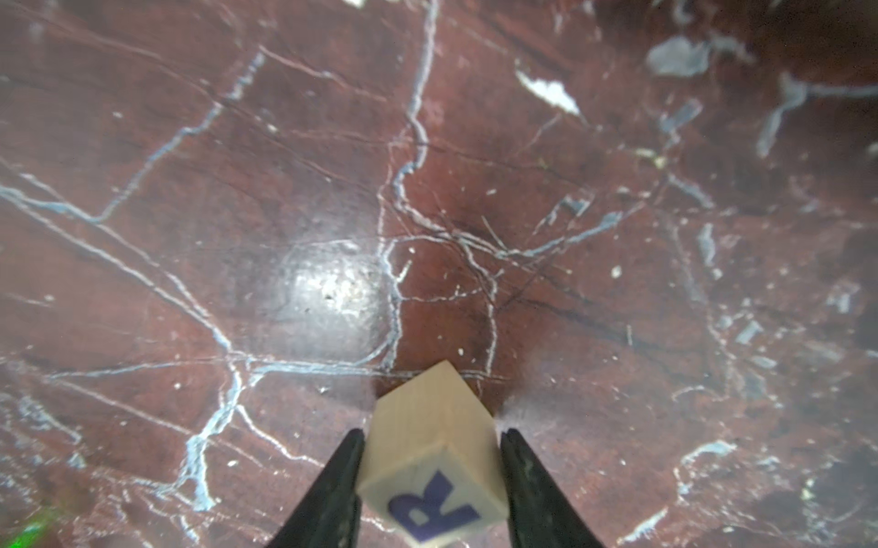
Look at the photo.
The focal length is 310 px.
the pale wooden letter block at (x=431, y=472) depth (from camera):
7.4 centimeters
